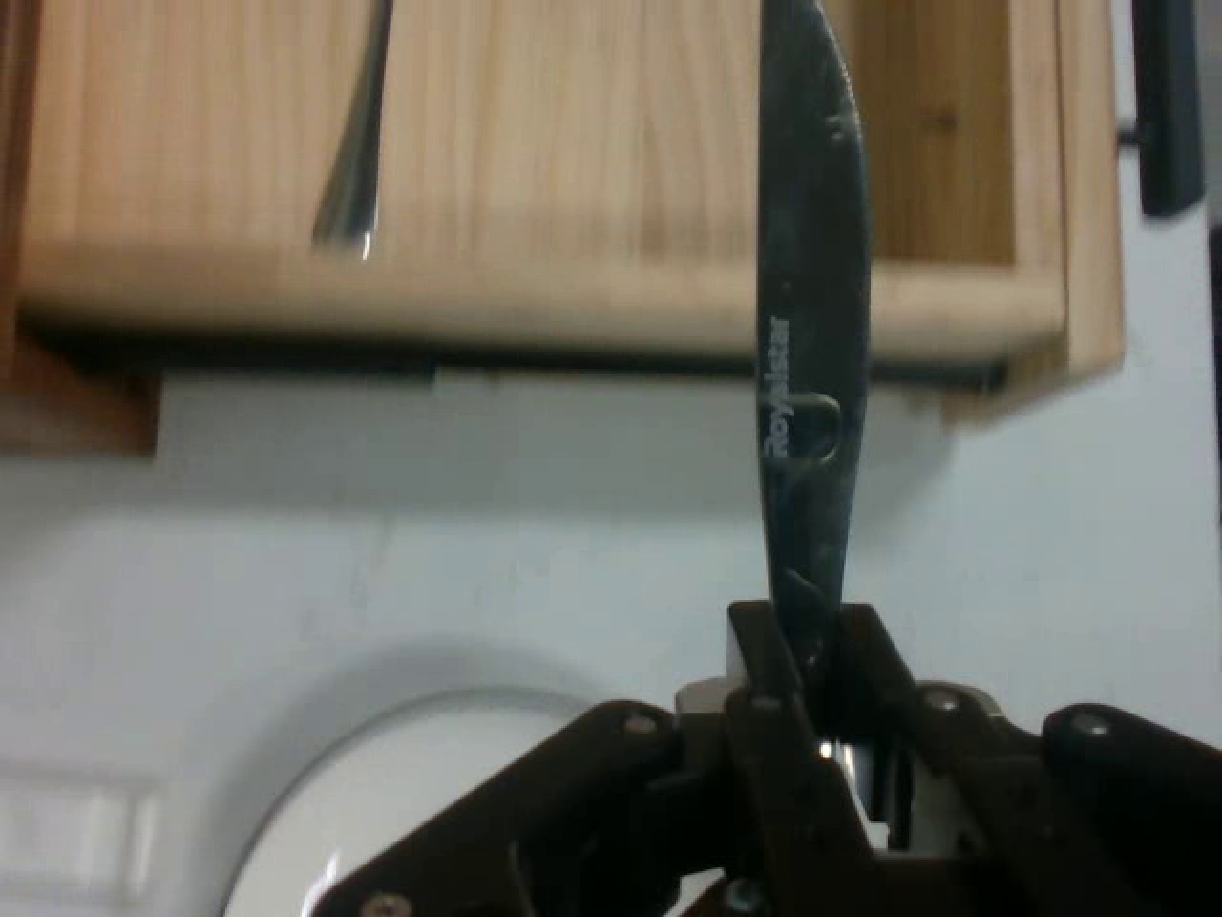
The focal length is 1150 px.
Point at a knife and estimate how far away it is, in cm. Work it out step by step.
Pixel: (812, 325)
Edges: (758, 339), (869, 339)
Size in pixels = 869 - 758 = 111 px
Actual size: about 1.6 cm
Depth = focal length * actual size / size in pixels = 1150 * 1.6 / 111 = 16.6 cm
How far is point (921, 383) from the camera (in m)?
0.387
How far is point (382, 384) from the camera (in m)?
0.425
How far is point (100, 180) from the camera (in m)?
0.426
